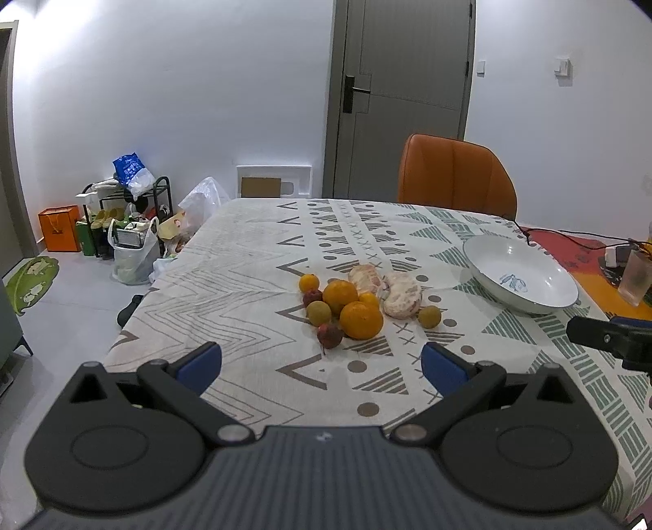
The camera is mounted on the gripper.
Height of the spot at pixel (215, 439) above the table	6.0 inches
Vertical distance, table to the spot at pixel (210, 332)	0.0 inches
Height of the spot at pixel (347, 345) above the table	0.0 inches
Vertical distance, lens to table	8.4 inches
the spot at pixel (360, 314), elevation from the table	1.0 inches
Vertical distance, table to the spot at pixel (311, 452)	6.1 inches
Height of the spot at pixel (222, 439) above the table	6.0 inches
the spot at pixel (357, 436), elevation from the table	6.0 inches
